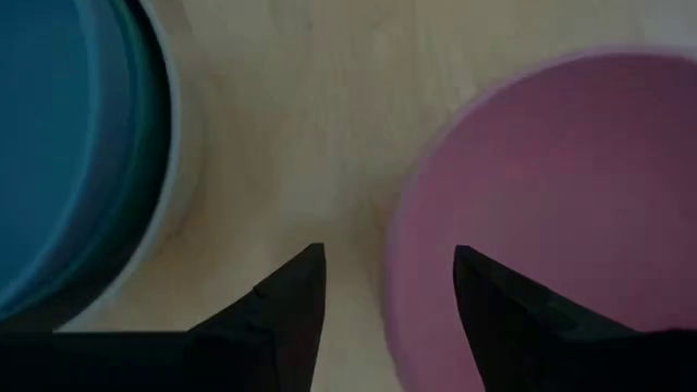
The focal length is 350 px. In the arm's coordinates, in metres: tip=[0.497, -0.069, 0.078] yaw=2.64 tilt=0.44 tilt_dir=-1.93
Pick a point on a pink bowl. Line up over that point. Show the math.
Pink bowl: pixel (528, 192)
Going straight down, the gripper lands at: (381, 244)
Gap right in the picture ~ 0.068 m
Gap up in the picture ~ 0.026 m
Picture right, in the arm's axes = (cos(yaw), sin(yaw)) = (cos(2.64), sin(2.64)) = (-0.877, 0.481)
Picture up, in the arm's axes = (-sin(yaw), cos(yaw)) = (-0.481, -0.877)
Move = gap right * picture right + gap up * picture up = 0.068 * (-0.877, 0.481) + 0.026 * (-0.481, -0.877) = (-0.072, 0.010) m
Target = tip + move = (0.497, -0.069) + (-0.072, 0.010) = (0.425, -0.059) m
Length of the move = sqrt((-0.072)**2 + 0.010**2) = 0.073 m
Lined up before the move (within 0.02 m)? 0.073 >= 0.02, so no
